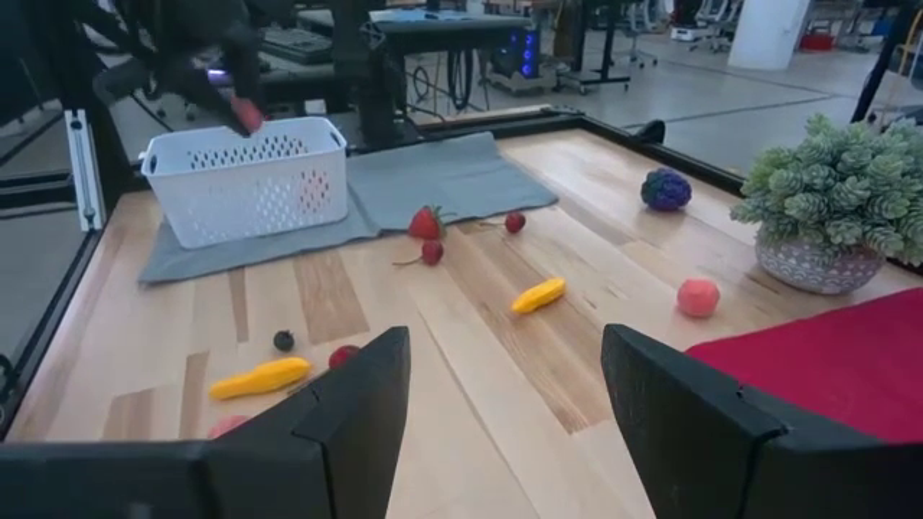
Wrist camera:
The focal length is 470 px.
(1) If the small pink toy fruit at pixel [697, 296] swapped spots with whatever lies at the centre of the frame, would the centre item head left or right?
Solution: right
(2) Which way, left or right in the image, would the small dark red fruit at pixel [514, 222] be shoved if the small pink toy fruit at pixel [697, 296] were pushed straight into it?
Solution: left
